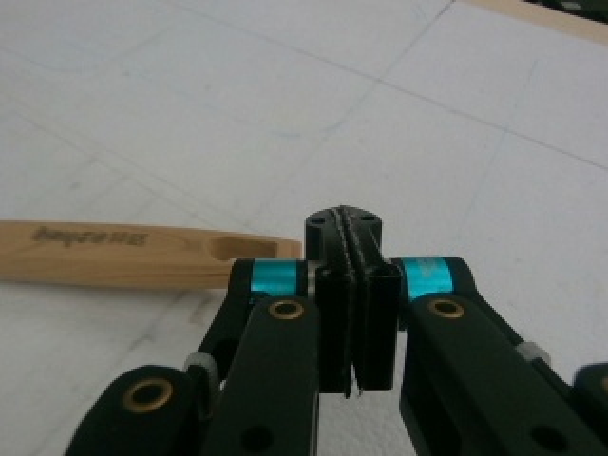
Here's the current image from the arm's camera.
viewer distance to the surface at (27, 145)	0.185 metres
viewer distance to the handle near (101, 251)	0.131 metres
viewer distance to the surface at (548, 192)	0.187 metres
